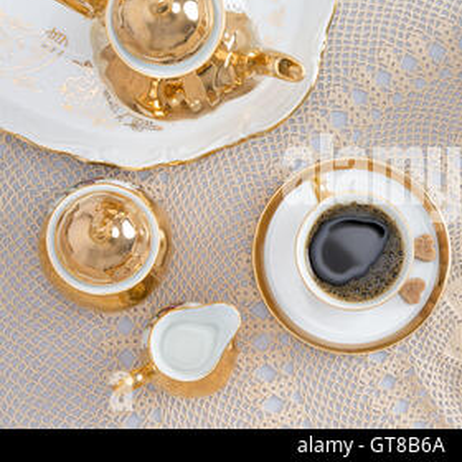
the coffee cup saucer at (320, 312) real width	13.4 cm
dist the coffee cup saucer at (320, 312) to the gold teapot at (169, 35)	23.1 cm
